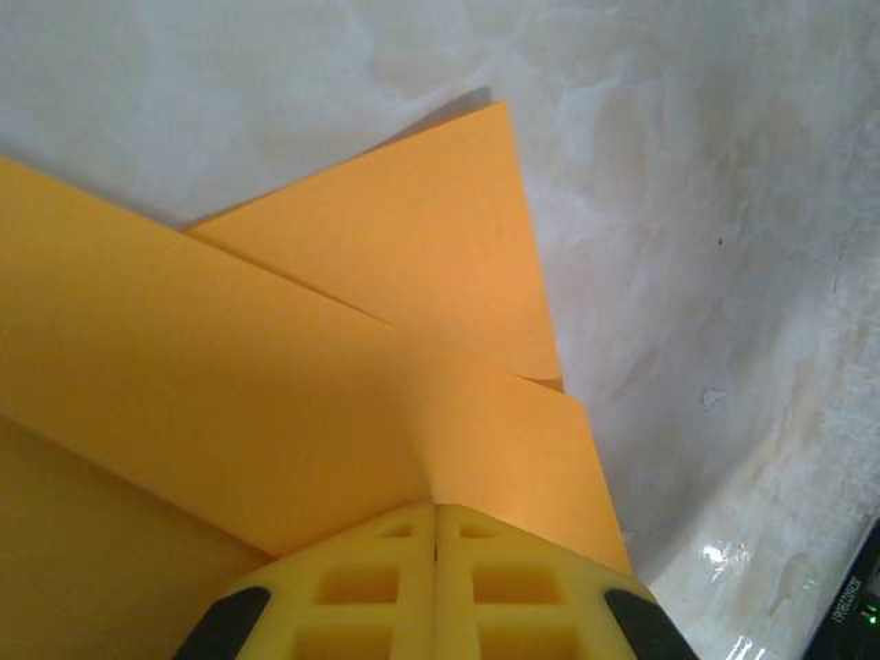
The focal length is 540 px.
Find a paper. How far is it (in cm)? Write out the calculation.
Pixel: (270, 409)
Edges: (243, 539), (340, 304)
Apparent span = √((340 − 243)² + (539 − 304)²) = 254 px
True span ≈ 3.3 cm
Depth = focal length × true span ÷ apparent span = 540 × 3.3 ÷ 254 = 7.0 cm
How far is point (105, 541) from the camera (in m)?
0.06
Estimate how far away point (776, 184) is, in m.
0.17
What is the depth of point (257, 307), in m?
0.06
